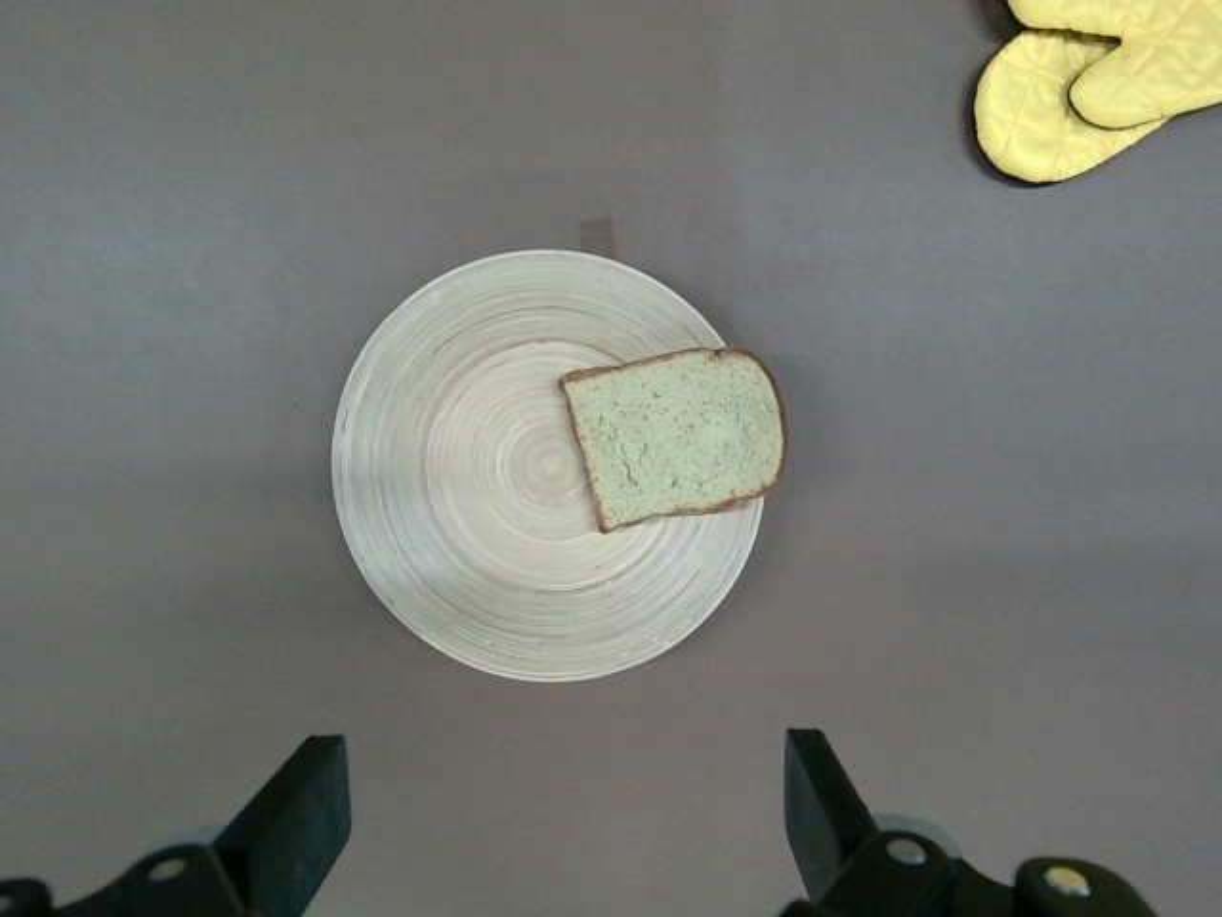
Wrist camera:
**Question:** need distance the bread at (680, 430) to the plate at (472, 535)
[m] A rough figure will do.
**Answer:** Approx. 0.17 m

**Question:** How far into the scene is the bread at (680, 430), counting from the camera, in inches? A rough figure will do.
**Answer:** Approx. 20 in

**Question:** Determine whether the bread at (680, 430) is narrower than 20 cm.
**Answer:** Yes

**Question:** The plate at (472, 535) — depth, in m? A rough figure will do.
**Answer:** Approx. 0.55 m

